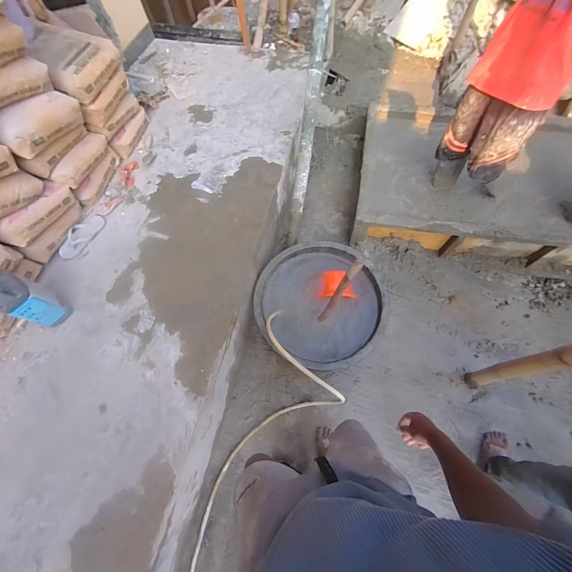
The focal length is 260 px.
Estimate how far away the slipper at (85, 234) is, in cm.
137.4
